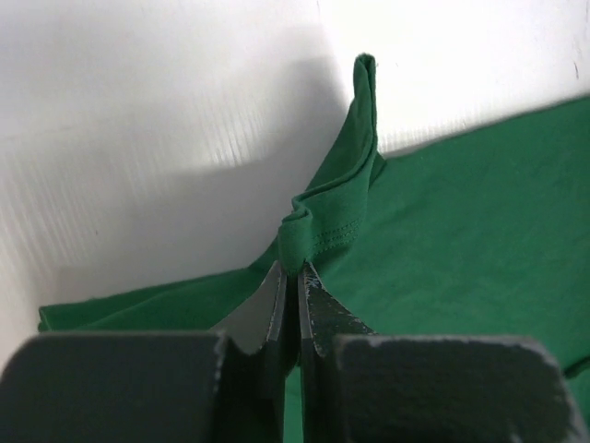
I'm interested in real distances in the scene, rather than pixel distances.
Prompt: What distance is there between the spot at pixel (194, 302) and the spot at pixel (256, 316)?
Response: 0.141 m

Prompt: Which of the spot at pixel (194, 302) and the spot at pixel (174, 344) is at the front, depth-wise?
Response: the spot at pixel (174, 344)

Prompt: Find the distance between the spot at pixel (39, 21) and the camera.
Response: 0.169 m

